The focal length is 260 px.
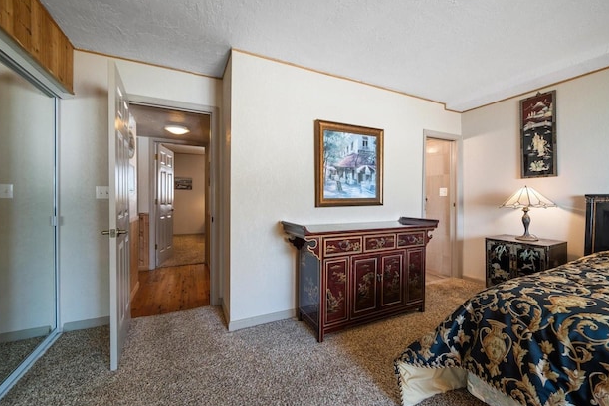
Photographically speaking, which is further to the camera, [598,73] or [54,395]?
[598,73]

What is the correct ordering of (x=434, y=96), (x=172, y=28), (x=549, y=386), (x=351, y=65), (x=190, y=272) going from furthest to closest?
1. (x=190, y=272)
2. (x=434, y=96)
3. (x=351, y=65)
4. (x=172, y=28)
5. (x=549, y=386)

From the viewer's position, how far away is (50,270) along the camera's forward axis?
2208 millimetres

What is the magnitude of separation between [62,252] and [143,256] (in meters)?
2.00

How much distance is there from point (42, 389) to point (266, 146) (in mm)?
2214

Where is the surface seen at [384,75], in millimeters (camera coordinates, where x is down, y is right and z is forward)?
(-1350, 847, 2736)

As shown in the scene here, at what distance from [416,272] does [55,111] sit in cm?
358

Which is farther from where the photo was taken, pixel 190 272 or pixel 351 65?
pixel 190 272

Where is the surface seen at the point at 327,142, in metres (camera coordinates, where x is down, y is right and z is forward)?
(-0.62, 0.24, 2.67)

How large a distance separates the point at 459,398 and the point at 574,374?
29.0 inches

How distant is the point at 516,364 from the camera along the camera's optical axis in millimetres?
1138

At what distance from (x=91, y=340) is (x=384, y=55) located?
3.50 meters

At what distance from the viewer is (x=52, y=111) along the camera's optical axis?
7.15ft

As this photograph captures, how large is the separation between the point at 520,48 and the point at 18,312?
180 inches

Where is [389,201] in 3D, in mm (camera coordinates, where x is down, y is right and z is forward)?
(-19, 1006, 3081)

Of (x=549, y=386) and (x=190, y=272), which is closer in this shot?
(x=549, y=386)

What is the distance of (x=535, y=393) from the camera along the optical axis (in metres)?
1.06

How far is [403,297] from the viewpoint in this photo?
2.54 meters

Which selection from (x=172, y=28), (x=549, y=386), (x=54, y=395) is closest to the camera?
(x=549, y=386)

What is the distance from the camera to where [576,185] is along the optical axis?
2694mm

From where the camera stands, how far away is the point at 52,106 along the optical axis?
2.18 metres

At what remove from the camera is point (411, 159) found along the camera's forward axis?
127 inches

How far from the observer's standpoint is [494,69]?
2.65 m
